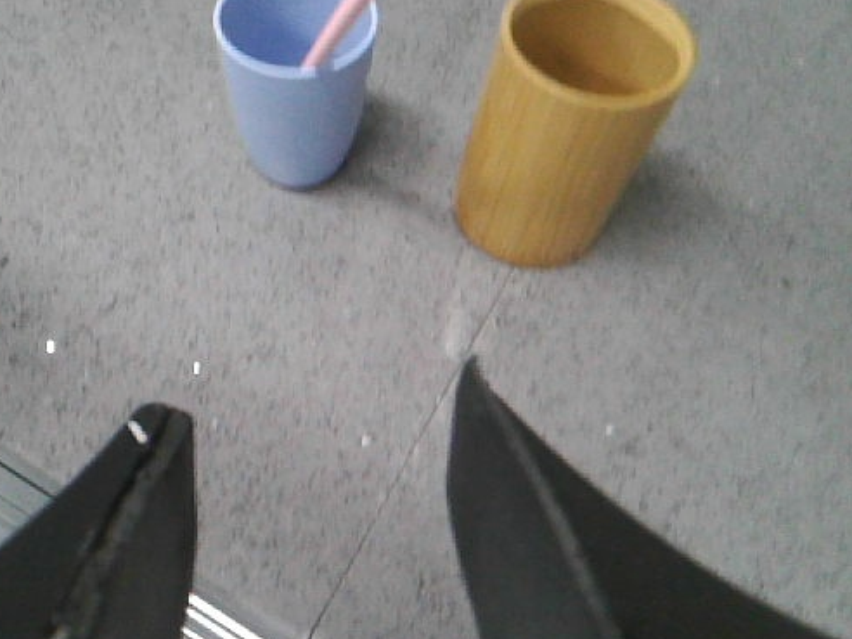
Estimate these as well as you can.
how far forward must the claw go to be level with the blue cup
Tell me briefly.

Looks like 30.2 centimetres.

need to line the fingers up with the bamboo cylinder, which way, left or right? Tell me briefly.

Right, as far as I can tell.

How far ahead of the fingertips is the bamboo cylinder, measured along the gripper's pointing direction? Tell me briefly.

About 32.1 centimetres along the axis.

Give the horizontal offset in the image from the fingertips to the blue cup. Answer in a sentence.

It comes to 0.7 centimetres to the left.

